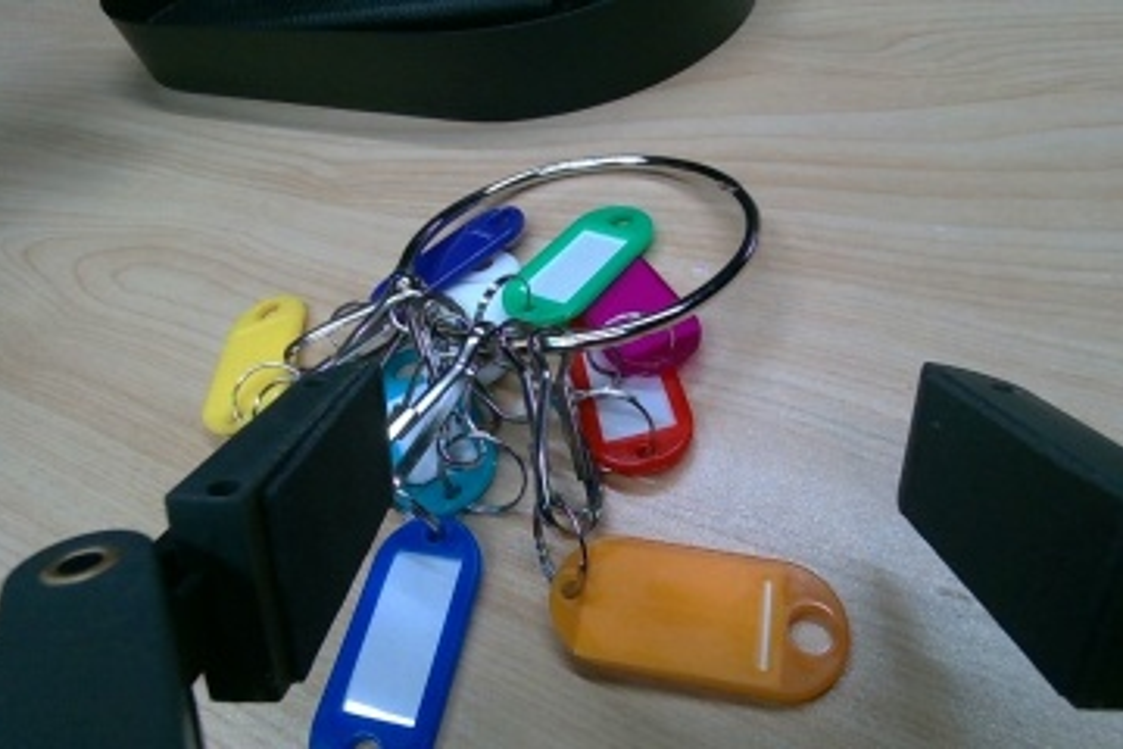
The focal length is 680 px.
Prompt: What's the end-to-end length of the orange tag located at (x=700, y=616)? Answer in a sentence.
Response: The overall length of the orange tag located at (x=700, y=616) works out to 48mm.

Prompt: Does the orange tag located at (x=700, y=616) fit in 9.1mm of space side to side? (Y/N)
Response: N

Prompt: How far does the blue tag located at (x=403, y=622) lie from the point of view of this shot? Answer in a sentence.
Response: The blue tag located at (x=403, y=622) lies at roughly 119mm from the camera.

Prompt: What's the camera depth reading for the orange tag located at (x=700, y=616)? Answer in a sentence.
Response: Relative to the camera, the orange tag located at (x=700, y=616) sits at a depth of 108mm.

